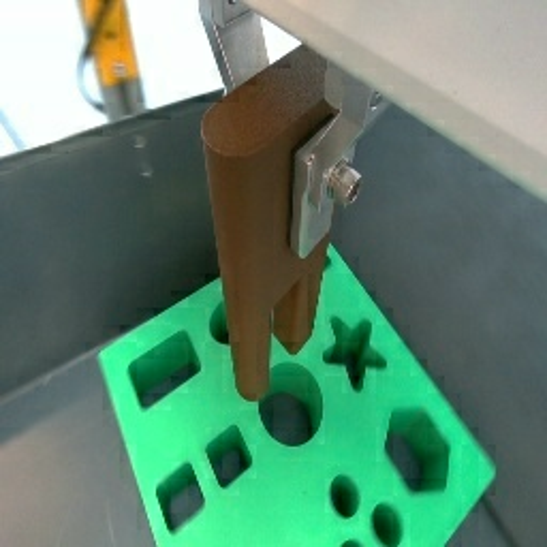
camera range to the spot at pixel column 193, row 387	10.4 inches.
camera depth of the spot at pixel column 475, row 524	11.1 inches.
the spot at pixel column 516, row 315 or the spot at pixel column 419, row 225 farther away	The spot at pixel column 419, row 225.
range to the spot at pixel column 45, row 400	11.7 inches.
